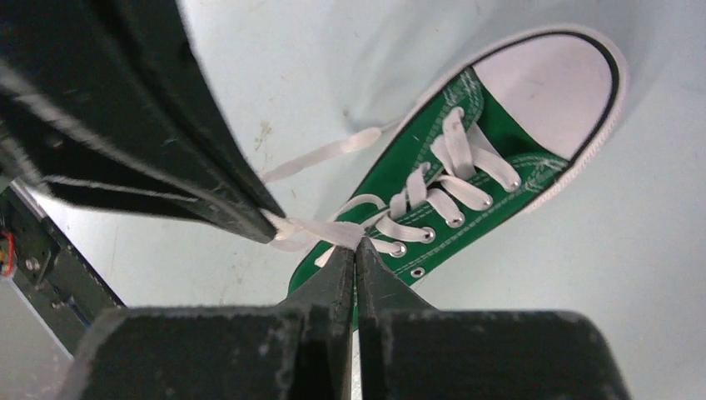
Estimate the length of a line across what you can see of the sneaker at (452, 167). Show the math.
True span ≈ 23.6 cm
Opposite edges: (289, 285), (618, 50)
Span in pixels = √((618 − 289)² + (285 − 50)²) = 404 px
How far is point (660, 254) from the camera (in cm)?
20.6
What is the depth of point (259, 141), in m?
0.292
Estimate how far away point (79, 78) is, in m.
0.073
